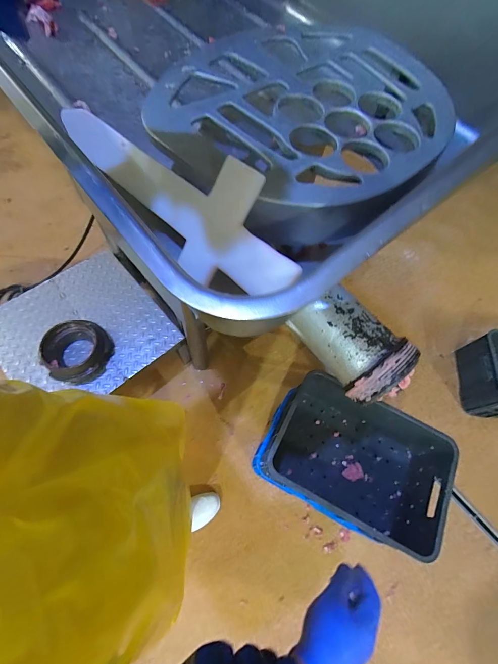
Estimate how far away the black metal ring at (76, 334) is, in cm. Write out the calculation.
Opposite edges: (39, 353), (114, 353)
Real span ~ 28.7 cm
Apparent span = 114 - 39 = 75 px
Focal length ~ 310 px
Depth = focal length * real span / apparent span = 310 * 28.7 / 75 = 118.6 cm
